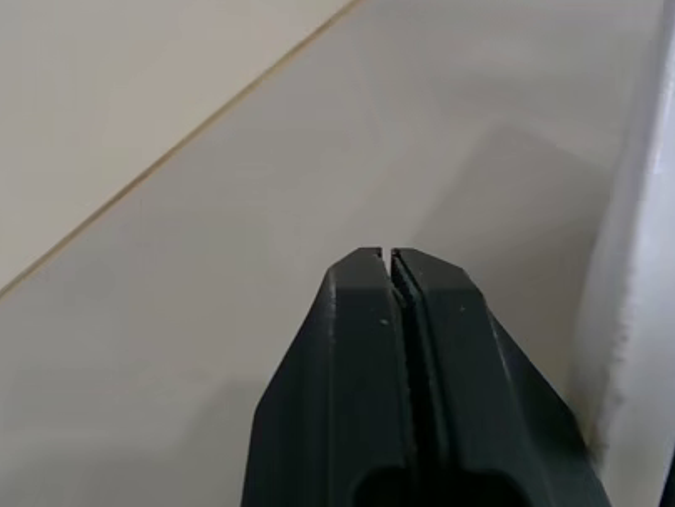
1. Is the camera closer to point (17, 317) than to point (614, 317)?
[1] Yes
[2] No
[2] No
2. Is the camera closer to point (371, 278) than to point (37, 337)?
[1] No
[2] Yes
[2] Yes
3. I need the actual distance from point (614, 317) to point (371, 278), not the on-screen one.
[1] 45 millimetres
[2] 28 millimetres
[2] 28 millimetres
4. Can you tell if point (350, 323) is more than 200 millimetres away from the camera?
[1] Yes
[2] No
[2] No
5. Please report the distance between the lens and point (572, 419).
[1] 47 millimetres
[2] 69 millimetres
[2] 69 millimetres
